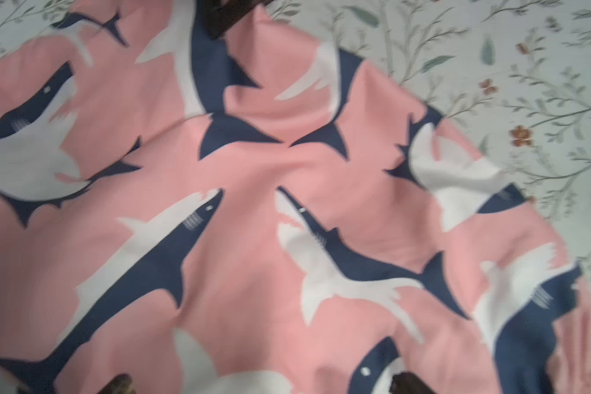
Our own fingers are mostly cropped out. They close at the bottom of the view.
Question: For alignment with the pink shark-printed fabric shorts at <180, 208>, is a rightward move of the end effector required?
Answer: no

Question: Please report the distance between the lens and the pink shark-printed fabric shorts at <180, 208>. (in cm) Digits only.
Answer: 18.7

